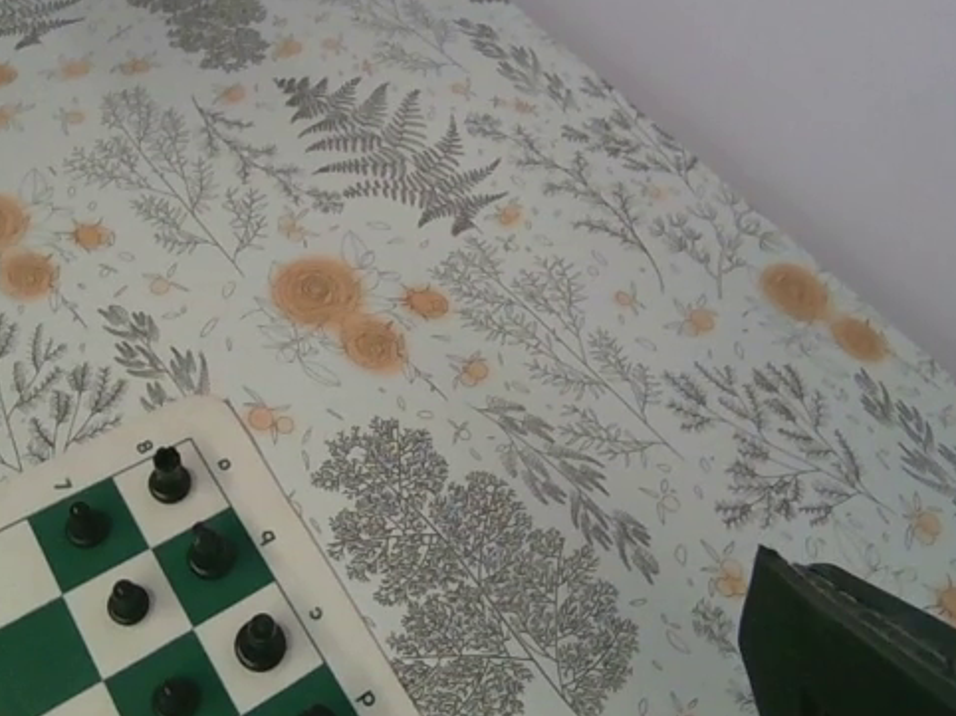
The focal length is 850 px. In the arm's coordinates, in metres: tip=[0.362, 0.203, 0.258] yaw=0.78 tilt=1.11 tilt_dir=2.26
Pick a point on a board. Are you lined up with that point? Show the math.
Board: at (68, 669)
Going straight down, the gripper lands: below the image
Error right in the image: about -0.077 m
Error up in the image: about 0.058 m
Image right, in the arm's axes = (cos(yaw), sin(yaw)) = (cos(0.78), sin(0.78)) = (0.711, 0.703)
Image up, in the arm's axes = (-sin(yaw), cos(yaw)) = (-0.703, 0.711)
Move = error right * image right + error up * image up = -0.077 * (0.711, 0.703) + 0.058 * (-0.703, 0.711) = (-0.096, -0.013) m
New position = tip + move = (0.362, 0.203) + (-0.096, -0.013) = (0.266, 0.190) m
Distance to move = sqrt((-0.096)^2 + (-0.013)^2) = 0.097 m
Lined up (within 0.02 m)? 0.097 >= 0.02, so no
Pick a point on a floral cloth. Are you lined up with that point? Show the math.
Floral cloth: at (143, 143)
Going straight down, the gripper lands: below the image
Error right in the image: about -0.093 m
Error up in the image: about 0.338 m
Image right, in the arm's axes = (cos(yaw), sin(yaw)) = (cos(0.78), sin(0.78)) = (0.711, 0.703)
Image up, in the arm's axes = (-sin(yaw), cos(yaw)) = (-0.703, 0.711)
Move = error right * image right + error up * image up = -0.093 * (0.711, 0.703) + 0.338 * (-0.703, 0.711) = (-0.304, 0.175) m
New position = tip + move = (0.362, 0.203) + (-0.304, 0.175) = (0.058, 0.378) m
Distance to move = sqrt((-0.304)^2 + 0.175^2) = 0.351 m
Lined up (within 0.02 m)? 0.351 >= 0.02, so no
